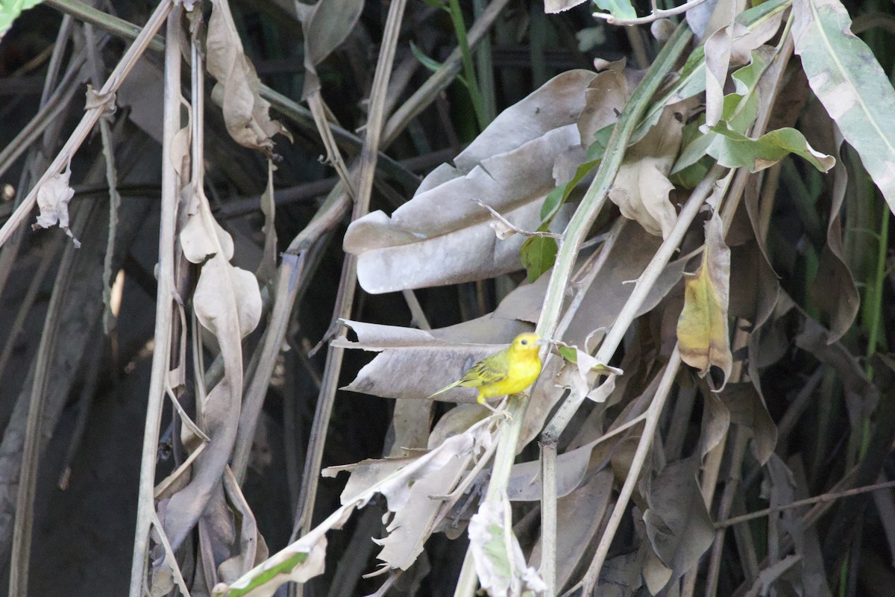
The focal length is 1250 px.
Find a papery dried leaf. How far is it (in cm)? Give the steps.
Location: (836, 265)
Edges: (836, 338), (837, 134)
Size in the image = sqrt((837 - 836)**2 + (338 - 134)**2) = 204 px
Real size ~ 22.9 cm
Depth = focal length * real size / size in the image = 1250 * 22.9 / 204 = 140.3 cm
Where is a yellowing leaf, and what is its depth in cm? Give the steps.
Location: (708, 307)
Edges: (701, 375), (715, 212)
Size in the image = sqrt((715 - 701)**2 + (375 - 212)**2) = 164 px
Real size ~ 15.3 cm
Depth = focal length * real size / size in the image = 1250 * 15.3 / 164 = 116.6 cm
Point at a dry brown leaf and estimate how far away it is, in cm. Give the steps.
Location: (221, 404)
Edges: (202, 194), (215, 562)
Size in the image = sqrt((215 - 202)**2 + (562 - 194)**2) = 368 px
Real size ~ 37.4 cm
Depth = focal length * real size / size in the image = 1250 * 37.4 / 368 = 127.0 cm
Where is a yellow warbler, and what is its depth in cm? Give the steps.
Location: (504, 369)
Edges: (429, 398), (543, 342)
Size in the image = sqrt((543 - 429)**2 + (398 - 342)**2) = 127 px
Real size ~ 11.9 cm
Depth = focal length * real size / size in the image = 1250 * 11.9 / 127 = 117.1 cm
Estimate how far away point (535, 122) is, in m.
1.429
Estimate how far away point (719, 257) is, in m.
1.168
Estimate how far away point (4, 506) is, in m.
1.614
